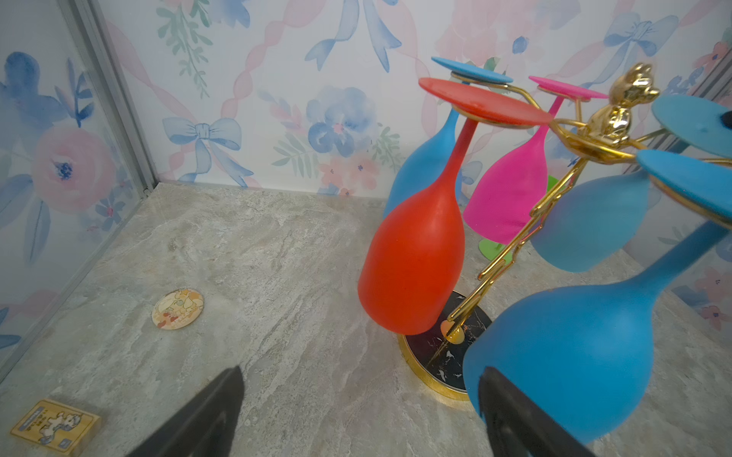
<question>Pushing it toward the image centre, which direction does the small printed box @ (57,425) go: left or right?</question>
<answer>right</answer>
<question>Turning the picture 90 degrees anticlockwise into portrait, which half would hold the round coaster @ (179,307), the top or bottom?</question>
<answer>bottom</answer>
